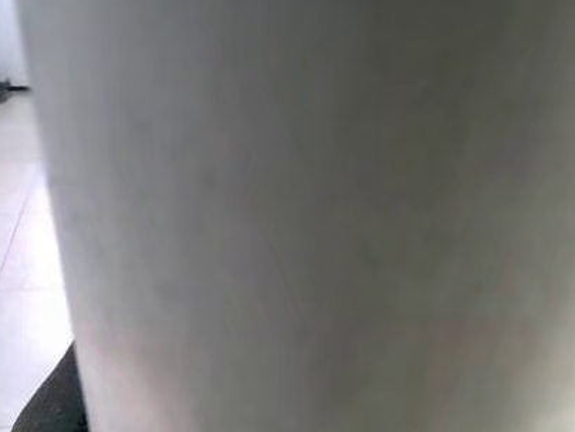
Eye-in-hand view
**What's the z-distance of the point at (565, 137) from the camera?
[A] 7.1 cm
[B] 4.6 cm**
A

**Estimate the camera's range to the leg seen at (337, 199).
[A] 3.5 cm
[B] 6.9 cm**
B

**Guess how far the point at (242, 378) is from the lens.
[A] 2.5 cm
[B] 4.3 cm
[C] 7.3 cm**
C

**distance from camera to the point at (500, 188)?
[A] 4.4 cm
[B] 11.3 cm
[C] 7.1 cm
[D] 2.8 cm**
C

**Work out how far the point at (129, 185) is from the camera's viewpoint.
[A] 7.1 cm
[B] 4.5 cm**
A

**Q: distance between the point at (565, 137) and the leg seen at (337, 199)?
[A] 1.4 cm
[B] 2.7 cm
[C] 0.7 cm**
B

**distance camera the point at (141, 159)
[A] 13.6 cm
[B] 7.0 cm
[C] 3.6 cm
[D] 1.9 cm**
B

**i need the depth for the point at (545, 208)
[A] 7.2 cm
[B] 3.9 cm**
A

